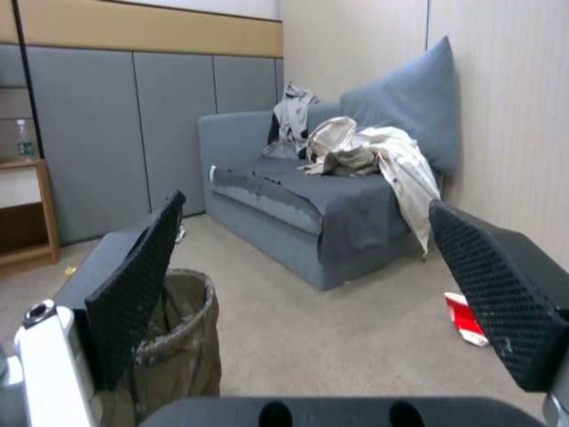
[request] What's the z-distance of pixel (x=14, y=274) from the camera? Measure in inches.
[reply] About 55.0 inches.
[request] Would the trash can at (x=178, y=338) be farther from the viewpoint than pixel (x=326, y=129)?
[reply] No.
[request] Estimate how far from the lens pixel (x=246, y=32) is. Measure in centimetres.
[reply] About 209.4 centimetres.
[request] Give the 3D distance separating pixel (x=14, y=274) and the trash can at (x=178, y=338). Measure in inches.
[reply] About 59.7 inches.
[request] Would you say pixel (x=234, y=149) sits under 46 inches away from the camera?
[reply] No.
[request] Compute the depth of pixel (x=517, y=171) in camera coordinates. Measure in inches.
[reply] About 43.5 inches.
